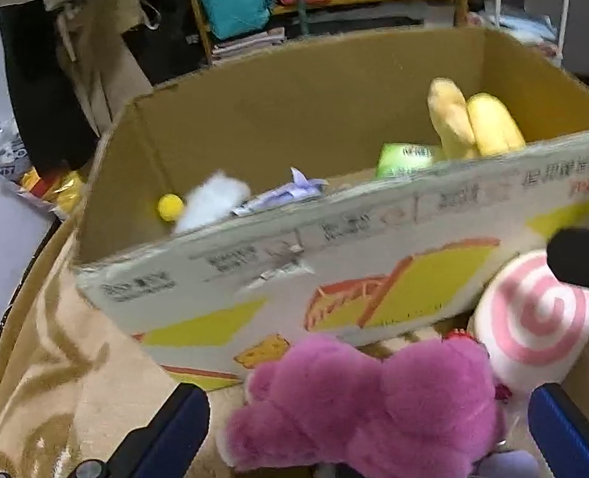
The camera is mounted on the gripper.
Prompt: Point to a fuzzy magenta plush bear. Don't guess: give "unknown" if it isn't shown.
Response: (375,413)

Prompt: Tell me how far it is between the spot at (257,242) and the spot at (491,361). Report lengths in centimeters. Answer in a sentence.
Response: The direct distance between the spot at (257,242) and the spot at (491,361) works out to 9.9 centimeters.

